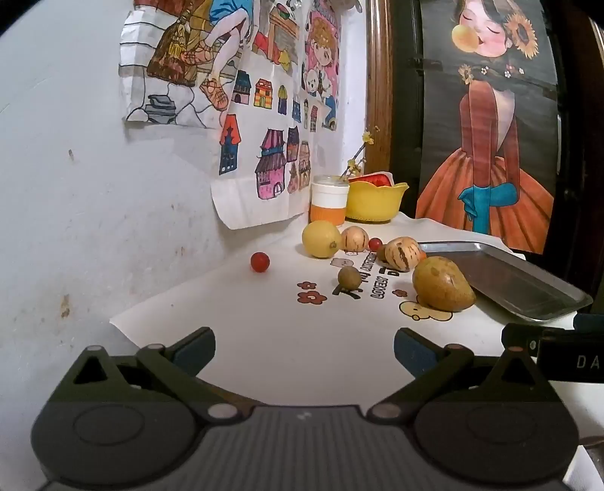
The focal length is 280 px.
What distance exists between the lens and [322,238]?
15.39 inches

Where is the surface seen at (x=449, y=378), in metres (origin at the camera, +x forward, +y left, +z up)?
(0.069, -0.043, -0.034)

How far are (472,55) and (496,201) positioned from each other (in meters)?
0.590

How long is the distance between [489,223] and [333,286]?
35.61 inches

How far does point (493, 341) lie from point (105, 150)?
0.386 meters

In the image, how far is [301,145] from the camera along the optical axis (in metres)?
0.508

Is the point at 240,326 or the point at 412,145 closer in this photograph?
the point at 240,326

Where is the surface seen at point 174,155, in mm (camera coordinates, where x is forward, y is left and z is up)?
(254, 134, 111)

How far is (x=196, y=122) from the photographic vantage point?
26.9 cm

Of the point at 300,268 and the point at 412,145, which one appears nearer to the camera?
the point at 300,268

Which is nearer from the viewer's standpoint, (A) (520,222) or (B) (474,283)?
(B) (474,283)

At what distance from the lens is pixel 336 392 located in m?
0.166

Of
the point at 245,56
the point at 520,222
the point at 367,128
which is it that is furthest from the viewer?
the point at 520,222

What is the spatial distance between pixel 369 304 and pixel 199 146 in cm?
25.7

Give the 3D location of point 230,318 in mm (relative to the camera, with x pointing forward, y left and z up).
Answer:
(239, 65, -50)

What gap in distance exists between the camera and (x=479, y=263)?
0.422 metres

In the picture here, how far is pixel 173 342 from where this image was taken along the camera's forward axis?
194 millimetres

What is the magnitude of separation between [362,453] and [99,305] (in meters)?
0.245

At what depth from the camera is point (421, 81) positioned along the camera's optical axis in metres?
0.816

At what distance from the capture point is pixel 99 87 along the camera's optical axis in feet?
0.482

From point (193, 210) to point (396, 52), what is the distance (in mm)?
1012

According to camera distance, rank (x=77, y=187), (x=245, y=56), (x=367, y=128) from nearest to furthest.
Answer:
(x=77, y=187)
(x=245, y=56)
(x=367, y=128)

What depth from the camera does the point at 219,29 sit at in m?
0.242
